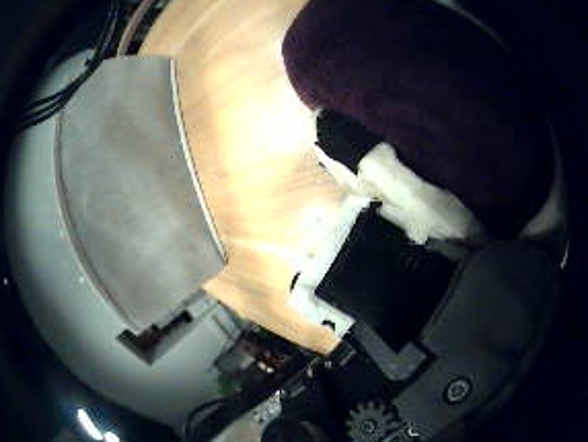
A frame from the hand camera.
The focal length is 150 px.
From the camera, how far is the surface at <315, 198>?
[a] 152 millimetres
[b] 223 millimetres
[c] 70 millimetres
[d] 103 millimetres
d
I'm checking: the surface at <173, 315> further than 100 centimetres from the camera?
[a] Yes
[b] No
a
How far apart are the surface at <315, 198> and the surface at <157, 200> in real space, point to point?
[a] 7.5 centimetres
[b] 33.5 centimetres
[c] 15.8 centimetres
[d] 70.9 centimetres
c
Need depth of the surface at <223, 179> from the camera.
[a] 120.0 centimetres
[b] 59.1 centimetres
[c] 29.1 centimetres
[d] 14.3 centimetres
d
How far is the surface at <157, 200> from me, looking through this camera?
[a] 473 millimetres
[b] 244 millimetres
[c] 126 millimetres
c
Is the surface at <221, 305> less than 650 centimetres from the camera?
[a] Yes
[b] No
a
